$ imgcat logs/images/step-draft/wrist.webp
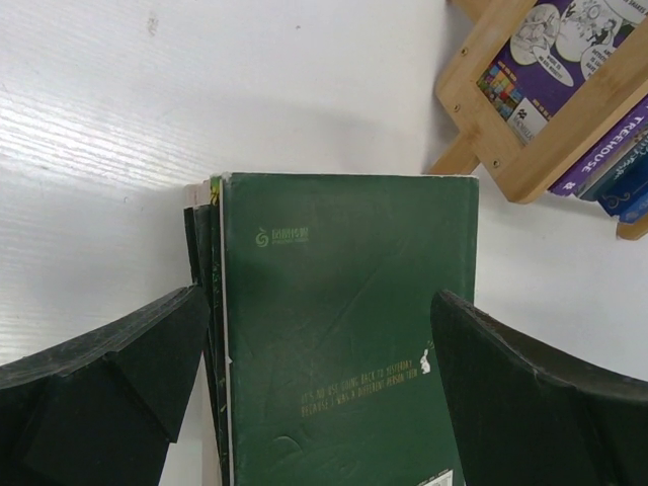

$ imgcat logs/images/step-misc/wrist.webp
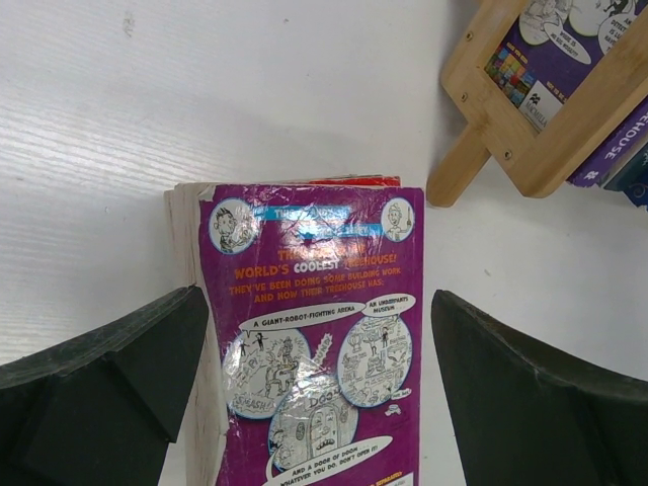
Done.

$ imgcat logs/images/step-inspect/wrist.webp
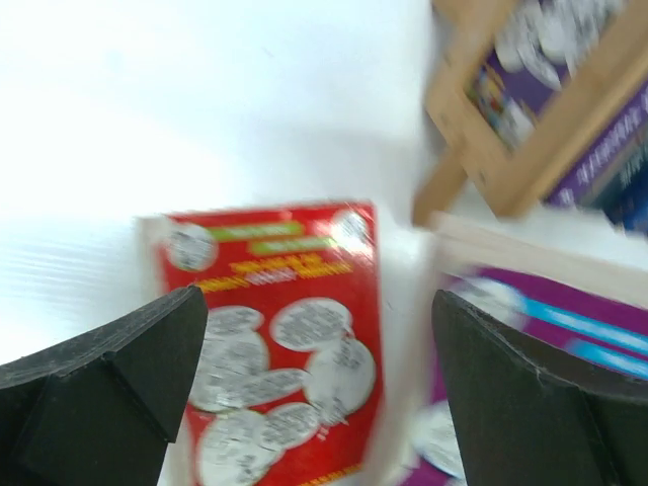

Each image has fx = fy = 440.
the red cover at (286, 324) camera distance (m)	0.238
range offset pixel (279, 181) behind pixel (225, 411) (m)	0.106
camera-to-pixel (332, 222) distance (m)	0.249
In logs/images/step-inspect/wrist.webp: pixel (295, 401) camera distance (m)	0.243
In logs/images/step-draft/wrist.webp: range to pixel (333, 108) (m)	0.351
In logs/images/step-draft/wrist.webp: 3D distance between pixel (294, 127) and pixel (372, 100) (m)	0.076
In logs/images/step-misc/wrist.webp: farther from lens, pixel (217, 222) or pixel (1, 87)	pixel (1, 87)
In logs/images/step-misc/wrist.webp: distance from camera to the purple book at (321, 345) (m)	0.209
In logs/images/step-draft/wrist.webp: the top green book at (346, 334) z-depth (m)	0.199
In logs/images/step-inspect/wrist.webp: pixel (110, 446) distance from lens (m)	0.088
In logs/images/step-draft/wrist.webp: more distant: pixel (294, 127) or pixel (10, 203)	pixel (294, 127)
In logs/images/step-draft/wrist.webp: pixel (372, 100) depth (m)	0.367
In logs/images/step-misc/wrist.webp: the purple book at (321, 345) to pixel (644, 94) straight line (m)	0.211
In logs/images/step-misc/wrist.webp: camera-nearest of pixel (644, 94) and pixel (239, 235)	pixel (239, 235)
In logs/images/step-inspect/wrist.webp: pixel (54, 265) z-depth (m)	0.278
